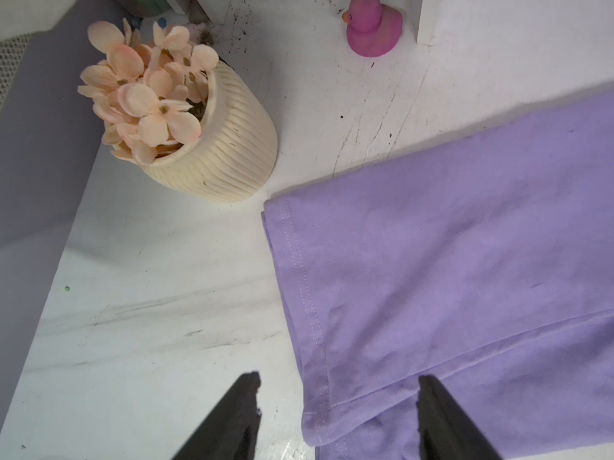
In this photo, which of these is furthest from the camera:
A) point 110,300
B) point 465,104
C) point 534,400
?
point 110,300

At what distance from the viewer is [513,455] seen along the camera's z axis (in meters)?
0.194

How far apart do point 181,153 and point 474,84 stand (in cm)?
23.8

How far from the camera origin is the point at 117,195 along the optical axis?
0.322 meters

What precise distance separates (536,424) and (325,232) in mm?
204

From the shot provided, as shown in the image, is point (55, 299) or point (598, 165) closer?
point (598, 165)

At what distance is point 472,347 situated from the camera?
20.9cm

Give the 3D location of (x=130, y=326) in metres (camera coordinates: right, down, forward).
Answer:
(-0.162, 0.084, 0.296)

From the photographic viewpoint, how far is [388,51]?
0.859 ft

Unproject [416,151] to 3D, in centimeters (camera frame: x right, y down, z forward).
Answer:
(9.5, -6.3, 24.3)

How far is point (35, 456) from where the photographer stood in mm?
302

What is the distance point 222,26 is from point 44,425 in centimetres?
40.0

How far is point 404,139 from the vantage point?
247 millimetres

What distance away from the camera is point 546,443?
189 millimetres

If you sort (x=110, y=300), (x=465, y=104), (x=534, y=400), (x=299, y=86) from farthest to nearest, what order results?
(x=110, y=300) > (x=299, y=86) > (x=465, y=104) > (x=534, y=400)

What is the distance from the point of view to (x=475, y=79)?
237 millimetres

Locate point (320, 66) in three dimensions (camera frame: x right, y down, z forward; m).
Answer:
(0.014, -0.147, 0.280)

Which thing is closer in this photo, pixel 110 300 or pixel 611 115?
pixel 611 115

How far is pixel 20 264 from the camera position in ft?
1.001

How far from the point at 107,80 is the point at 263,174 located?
4.56 inches

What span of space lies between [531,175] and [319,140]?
17.9 cm

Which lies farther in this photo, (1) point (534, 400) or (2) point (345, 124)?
(2) point (345, 124)

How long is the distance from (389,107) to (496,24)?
11.6 centimetres
